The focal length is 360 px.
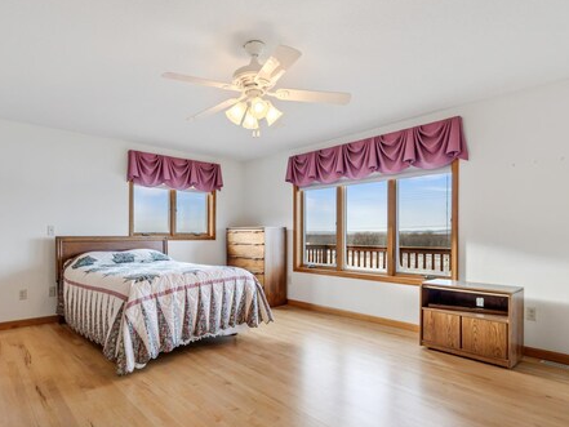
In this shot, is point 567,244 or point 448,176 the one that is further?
point 448,176

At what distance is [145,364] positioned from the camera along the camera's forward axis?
2622 millimetres

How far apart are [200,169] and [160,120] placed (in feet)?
5.08

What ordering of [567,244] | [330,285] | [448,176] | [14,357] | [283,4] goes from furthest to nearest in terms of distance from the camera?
[330,285], [448,176], [567,244], [14,357], [283,4]

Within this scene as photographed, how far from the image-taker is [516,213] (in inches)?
140

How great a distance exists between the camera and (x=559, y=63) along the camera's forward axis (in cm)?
306

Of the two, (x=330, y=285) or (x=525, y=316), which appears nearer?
(x=525, y=316)

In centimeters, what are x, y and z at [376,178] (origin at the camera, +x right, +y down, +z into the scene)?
(108, -41, 458)

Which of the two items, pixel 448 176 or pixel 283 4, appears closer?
pixel 283 4

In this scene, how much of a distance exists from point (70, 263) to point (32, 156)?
134 centimetres

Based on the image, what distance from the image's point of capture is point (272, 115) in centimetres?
266

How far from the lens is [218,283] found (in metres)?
3.30

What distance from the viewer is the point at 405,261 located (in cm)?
446

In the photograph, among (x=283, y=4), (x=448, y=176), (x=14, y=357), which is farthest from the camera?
(x=448, y=176)

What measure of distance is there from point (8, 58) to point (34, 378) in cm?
235

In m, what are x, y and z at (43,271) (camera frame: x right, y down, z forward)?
(-2.88, 0.69, 3.85)

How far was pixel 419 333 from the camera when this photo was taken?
3.50 meters

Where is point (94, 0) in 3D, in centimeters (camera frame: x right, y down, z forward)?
(-104, -115, 189)

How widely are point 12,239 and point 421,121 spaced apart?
15.5ft

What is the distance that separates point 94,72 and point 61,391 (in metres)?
2.38

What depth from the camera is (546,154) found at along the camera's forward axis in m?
3.45

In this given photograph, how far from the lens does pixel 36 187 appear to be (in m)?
3.85

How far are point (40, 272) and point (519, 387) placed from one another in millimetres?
4692
